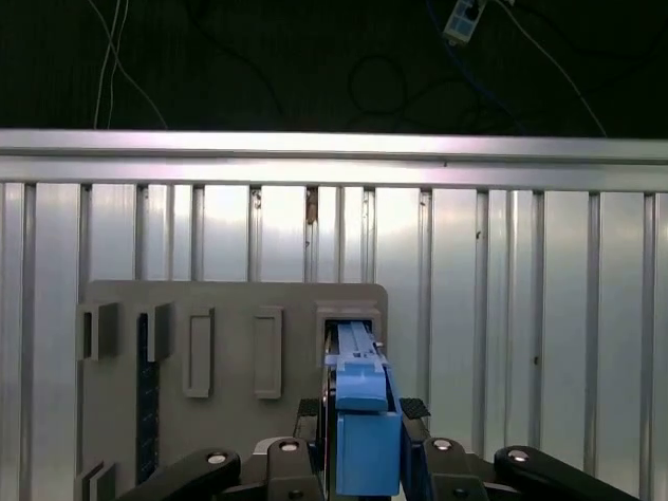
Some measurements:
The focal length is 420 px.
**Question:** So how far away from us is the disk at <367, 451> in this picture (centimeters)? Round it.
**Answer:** 13

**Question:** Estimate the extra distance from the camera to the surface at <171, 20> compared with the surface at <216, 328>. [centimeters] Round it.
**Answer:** 84

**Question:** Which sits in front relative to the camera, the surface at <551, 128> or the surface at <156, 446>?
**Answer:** surface at <156, 446>

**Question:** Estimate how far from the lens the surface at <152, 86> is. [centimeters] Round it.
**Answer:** 112

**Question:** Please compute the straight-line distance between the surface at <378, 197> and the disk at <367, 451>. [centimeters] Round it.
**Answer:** 19

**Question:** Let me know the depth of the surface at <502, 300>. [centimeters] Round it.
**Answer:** 29

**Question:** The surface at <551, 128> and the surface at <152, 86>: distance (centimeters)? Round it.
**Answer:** 107

